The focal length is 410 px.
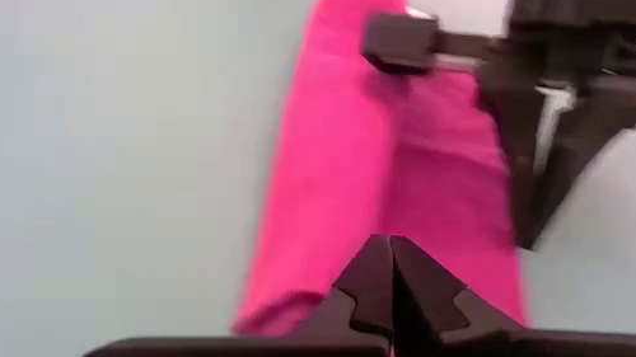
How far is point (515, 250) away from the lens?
215 millimetres

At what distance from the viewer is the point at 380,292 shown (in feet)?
0.237

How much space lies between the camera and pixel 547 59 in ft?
0.581

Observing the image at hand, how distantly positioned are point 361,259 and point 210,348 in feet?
0.186

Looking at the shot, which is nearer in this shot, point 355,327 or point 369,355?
point 369,355

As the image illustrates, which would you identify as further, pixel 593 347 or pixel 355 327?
pixel 355 327

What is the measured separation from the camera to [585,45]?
0.555ft

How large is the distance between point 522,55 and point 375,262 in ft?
0.482

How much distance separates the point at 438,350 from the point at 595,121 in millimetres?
162

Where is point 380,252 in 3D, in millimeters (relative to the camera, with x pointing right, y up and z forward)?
(14, -17, 92)

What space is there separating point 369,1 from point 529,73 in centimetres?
11.4

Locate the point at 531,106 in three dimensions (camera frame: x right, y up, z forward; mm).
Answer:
(98, 33, 182)

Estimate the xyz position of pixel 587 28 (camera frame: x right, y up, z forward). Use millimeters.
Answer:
(112, 63, 164)

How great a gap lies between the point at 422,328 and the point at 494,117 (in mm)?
154

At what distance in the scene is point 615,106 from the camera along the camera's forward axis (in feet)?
0.553

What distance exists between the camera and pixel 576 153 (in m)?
0.178

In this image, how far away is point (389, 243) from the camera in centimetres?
9.9

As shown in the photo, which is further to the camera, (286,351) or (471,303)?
(471,303)

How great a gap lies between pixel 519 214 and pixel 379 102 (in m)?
0.093

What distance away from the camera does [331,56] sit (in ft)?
0.783

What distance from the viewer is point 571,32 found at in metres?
0.168
